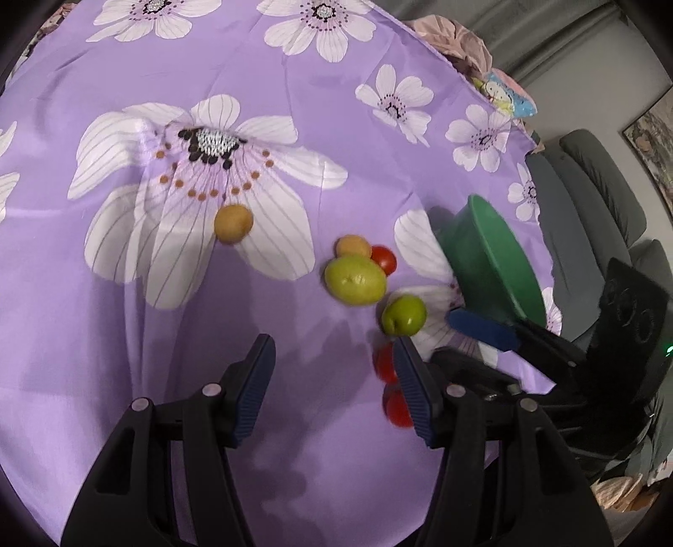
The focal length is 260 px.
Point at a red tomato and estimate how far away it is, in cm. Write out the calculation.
Location: (382, 255)
Edge pixels: (372, 246), (395, 269)
Span in pixels = sqrt((395 - 372)^2 + (269 - 246)^2) = 33 px
True span ≈ 2.8 cm
Depth = focal length * true span / span in pixels = 260 * 2.8 / 33 = 22.1 cm
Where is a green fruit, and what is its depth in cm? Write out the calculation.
Location: (353, 278)
Edge pixels: (324, 280), (386, 280)
Span in pixels = 386 - 324 = 62 px
True span ≈ 4.5 cm
Depth = focal length * true span / span in pixels = 260 * 4.5 / 62 = 18.9 cm
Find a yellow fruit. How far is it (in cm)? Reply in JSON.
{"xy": [234, 221], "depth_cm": 14.8}
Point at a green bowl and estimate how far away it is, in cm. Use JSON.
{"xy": [496, 278], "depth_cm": 21.1}
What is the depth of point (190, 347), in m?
0.119
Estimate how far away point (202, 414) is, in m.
0.061
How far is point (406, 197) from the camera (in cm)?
27.0
